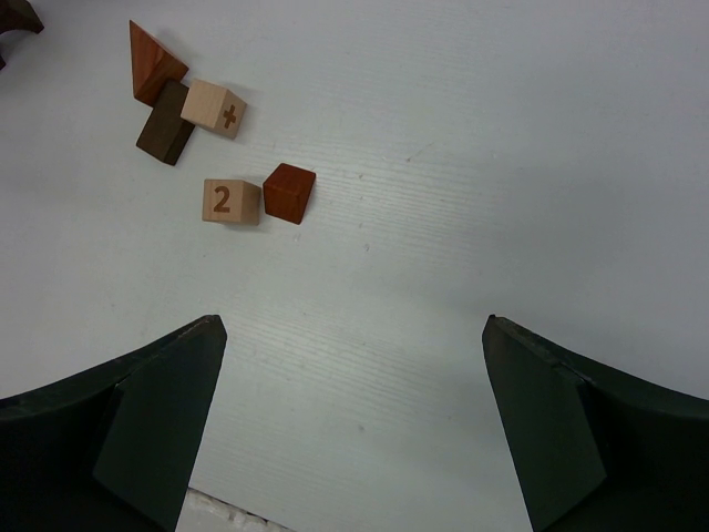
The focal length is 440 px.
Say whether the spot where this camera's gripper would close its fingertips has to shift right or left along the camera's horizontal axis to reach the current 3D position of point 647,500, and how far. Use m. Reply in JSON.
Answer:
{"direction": "right", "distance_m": 0.045}

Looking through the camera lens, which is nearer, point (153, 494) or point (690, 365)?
point (153, 494)

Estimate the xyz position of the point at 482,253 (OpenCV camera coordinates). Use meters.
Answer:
(0.089, -0.008, 0.296)

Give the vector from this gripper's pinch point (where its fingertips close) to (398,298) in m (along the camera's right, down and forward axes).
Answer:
(0.034, 0.003, 0.160)

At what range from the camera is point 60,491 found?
69mm

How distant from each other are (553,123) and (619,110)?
0.040m

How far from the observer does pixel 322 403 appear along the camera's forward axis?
321 millimetres

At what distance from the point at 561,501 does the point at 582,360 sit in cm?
3.0

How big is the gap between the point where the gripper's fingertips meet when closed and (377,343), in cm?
16.8

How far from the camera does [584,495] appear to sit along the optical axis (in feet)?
0.272

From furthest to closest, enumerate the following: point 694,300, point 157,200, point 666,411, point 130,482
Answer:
point 157,200 > point 694,300 > point 130,482 > point 666,411

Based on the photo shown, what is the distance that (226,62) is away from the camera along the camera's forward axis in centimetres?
33.4

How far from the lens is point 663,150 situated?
10.71 inches

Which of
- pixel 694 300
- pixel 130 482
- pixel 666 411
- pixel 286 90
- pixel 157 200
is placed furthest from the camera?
pixel 157 200

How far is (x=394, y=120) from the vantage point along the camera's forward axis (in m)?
0.307

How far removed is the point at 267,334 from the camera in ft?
1.081

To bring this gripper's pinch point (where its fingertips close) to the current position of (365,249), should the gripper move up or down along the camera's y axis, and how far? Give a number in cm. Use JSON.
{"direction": "up", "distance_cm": 3.1}

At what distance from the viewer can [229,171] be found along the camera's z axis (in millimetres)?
334

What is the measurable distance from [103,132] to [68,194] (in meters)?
0.061

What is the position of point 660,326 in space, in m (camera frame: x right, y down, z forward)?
(0.196, 0.039, 0.273)

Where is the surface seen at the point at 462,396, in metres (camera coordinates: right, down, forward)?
(0.077, 0.091, 0.300)

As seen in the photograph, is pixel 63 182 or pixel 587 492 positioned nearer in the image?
pixel 587 492

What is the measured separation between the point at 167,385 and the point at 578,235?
267 millimetres

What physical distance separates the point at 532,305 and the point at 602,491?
227mm

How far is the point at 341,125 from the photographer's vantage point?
0.315m

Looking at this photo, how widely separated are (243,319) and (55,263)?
0.179 metres

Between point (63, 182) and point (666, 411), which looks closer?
point (666, 411)
